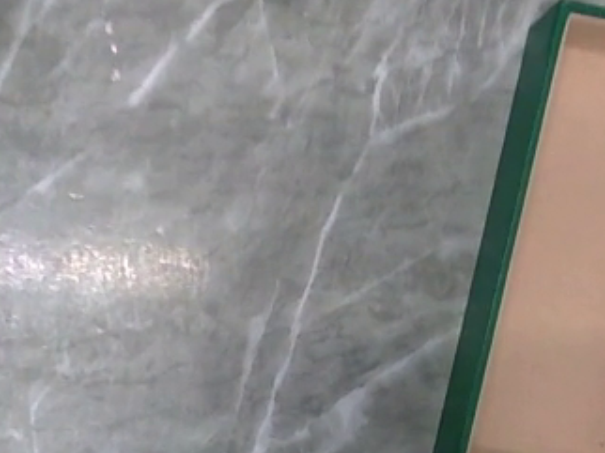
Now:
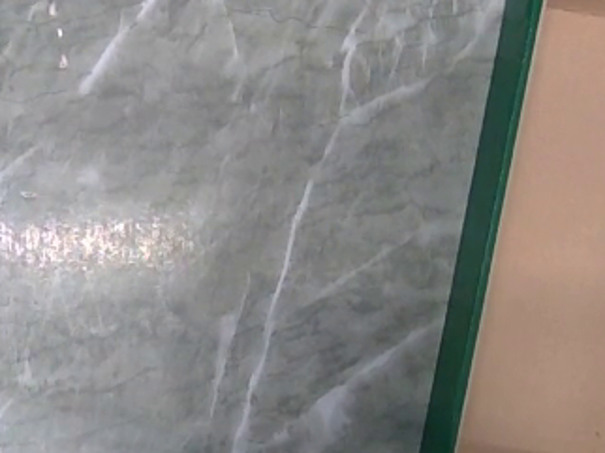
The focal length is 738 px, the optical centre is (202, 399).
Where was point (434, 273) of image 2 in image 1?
[453, 286]
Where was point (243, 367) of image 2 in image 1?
[269, 366]
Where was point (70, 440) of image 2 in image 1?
[102, 428]
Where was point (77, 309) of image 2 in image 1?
[116, 304]
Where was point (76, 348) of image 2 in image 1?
[112, 341]
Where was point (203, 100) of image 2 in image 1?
[244, 116]
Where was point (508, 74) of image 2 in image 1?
[527, 104]
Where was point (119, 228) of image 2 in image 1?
[159, 230]
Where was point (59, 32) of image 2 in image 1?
[113, 49]
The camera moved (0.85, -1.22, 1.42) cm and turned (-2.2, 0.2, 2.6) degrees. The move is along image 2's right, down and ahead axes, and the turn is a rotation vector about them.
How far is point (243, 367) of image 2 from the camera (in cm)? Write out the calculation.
Match in image 1: (269, 366)
Lens distortion: small
Corrected for the turn = (269, 366) rotated by (2.2, -0.2, -2.6) degrees = (264, 335)
Disparity in y = 335 - 367 = -32 px
Pixels from centre = 335 - 399 = -64 px
Depth = (focal length · move down - pixels from centre · move ahead) / disparity = (738 · (-1.22) - (-64) · 1.42) / (-32) = (-900.36 - (-90.88)) / (-32) = -809.48 / (-32) = 25.3 cm
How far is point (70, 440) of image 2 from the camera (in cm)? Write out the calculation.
Match in image 1: (102, 428)
Lens distortion: small
Corrected for the turn = (102, 428) rotated by (2.2, -0.2, -2.6) degrees = (100, 404)
Disparity in y = 404 - 440 = -36 px
Pixels from centre = 404 - 399 = 5 px
Depth = (focal length · move down - pixels from centre · move ahead) / disparity = (738 · (-1.22) - 5 · 1.42) / (-36) = (-900.36 - 7.1) / (-36) = -907.46 / (-36) = 25.2 cm
